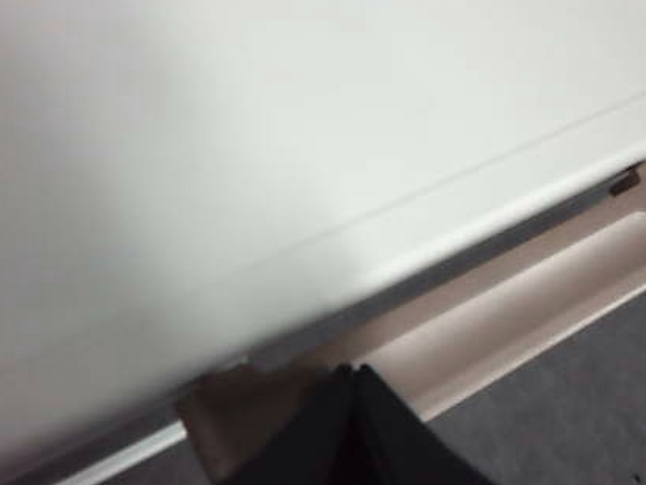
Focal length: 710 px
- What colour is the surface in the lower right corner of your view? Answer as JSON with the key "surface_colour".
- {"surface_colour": "dark grey"}
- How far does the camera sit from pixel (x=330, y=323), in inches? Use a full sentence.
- Seen from the camera, pixel (x=330, y=323) lies at a depth of 5.6 in.
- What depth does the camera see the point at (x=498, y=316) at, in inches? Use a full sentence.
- The camera is separated from the point at (x=498, y=316) by 6.0 in.
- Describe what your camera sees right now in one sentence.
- A large, smooth white panel fills most of the view, with a pale, trough-like ledge along its lower edge, a dark grey surface beyond, and the dark tips of my gripper at the bottom.
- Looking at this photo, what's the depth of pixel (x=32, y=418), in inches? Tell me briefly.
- Pixel (x=32, y=418) sits 4.4 in from the camera.
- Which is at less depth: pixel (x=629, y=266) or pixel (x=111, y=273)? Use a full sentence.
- Between pixel (x=629, y=266) and pixel (x=111, y=273), the lens is nearest to pixel (x=111, y=273).
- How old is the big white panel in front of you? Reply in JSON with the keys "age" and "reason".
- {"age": null, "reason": "The photo doesn't show how old the panel is."}
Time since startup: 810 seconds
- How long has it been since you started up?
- It has been 810 seconds since I started up.
